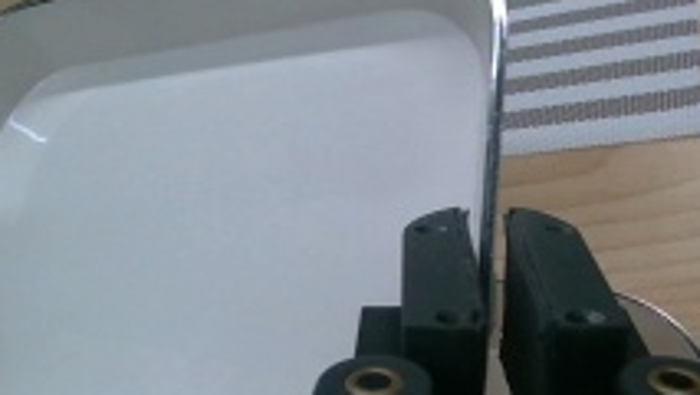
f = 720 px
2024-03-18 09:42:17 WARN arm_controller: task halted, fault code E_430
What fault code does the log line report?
E_430
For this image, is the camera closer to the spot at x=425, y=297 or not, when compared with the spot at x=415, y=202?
yep
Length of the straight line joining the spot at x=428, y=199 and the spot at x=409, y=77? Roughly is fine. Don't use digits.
four centimetres
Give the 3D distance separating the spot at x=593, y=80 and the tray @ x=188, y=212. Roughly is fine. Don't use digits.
sixteen centimetres
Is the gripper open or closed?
The gripper is nearly closed, with its jaws on either side of the tray's rim and only a narrow gap between them.
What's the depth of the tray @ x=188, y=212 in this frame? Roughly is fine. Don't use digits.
eighteen centimetres
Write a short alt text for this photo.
Black gripper jaws at the rim of a white tray
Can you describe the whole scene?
A large white tray with rounded corners and a dark, shiny rim fills most of the view, and it looks empty. Two black gripper jaws reach in from the bottom, one on each side of the tray's right rim. To the right there is a light wooden surface, a striped grey and white cloth or mat, and part of a round-edged object near the bottom corner.
